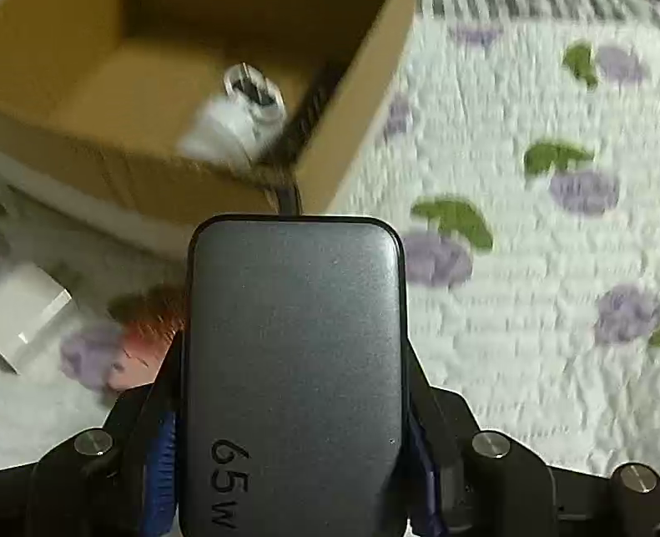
Looking at the open box at (90, 152) and the white box at (25, 311), what sits nearer the lens is the open box.
The floral quilt at (627, 317) is at a depth of 245 millimetres.
The white box at (25, 311) lies at a distance from the open box at (90, 152) of about 112 millimetres.
Pixel (36, 145) sits 197 millimetres from the camera.
